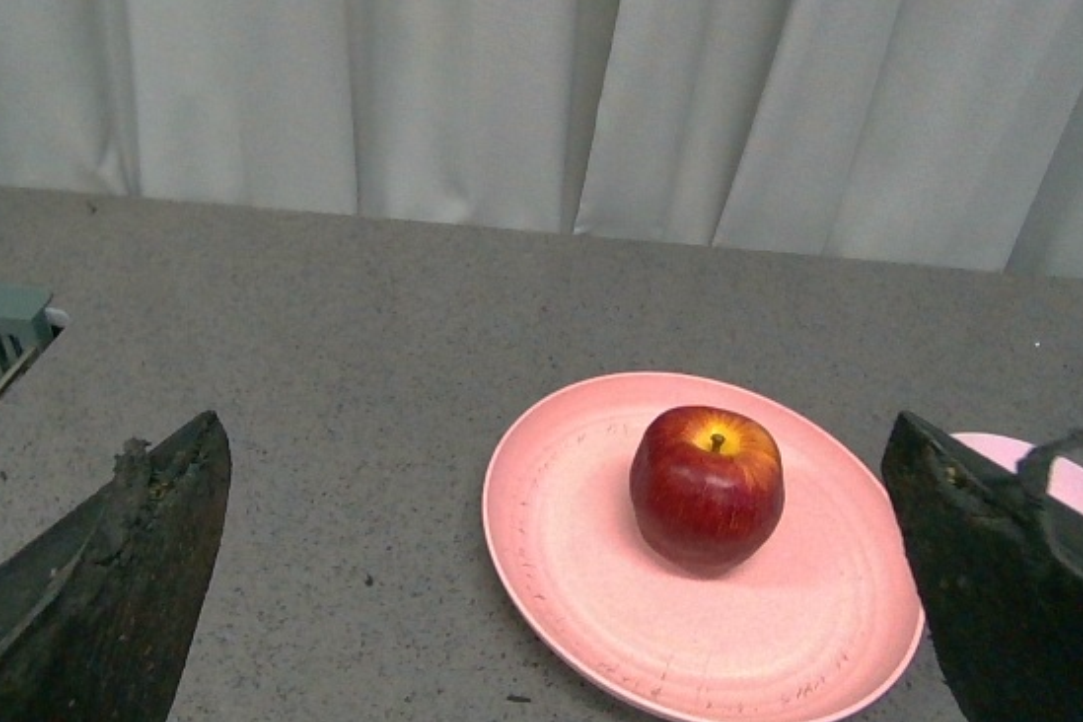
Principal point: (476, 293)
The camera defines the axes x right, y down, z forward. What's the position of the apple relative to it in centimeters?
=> 11.2, 8.5, 37.9
